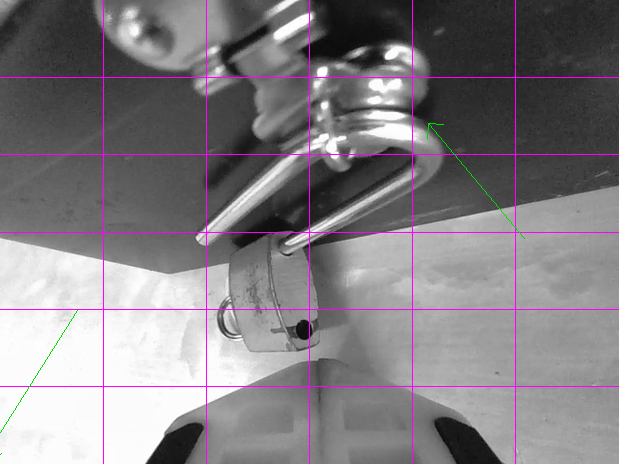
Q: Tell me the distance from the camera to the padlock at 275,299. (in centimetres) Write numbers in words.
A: nine centimetres
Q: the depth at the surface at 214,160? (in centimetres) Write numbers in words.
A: seven centimetres
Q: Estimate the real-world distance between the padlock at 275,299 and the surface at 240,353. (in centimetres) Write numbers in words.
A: four centimetres
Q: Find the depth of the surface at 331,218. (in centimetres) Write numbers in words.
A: eight centimetres
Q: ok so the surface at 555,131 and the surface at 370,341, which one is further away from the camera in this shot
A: the surface at 370,341
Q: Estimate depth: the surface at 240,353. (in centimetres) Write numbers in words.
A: twelve centimetres
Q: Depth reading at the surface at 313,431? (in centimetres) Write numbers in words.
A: six centimetres
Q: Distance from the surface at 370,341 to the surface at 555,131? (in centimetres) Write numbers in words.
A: six centimetres
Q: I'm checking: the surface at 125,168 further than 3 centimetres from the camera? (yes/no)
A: yes
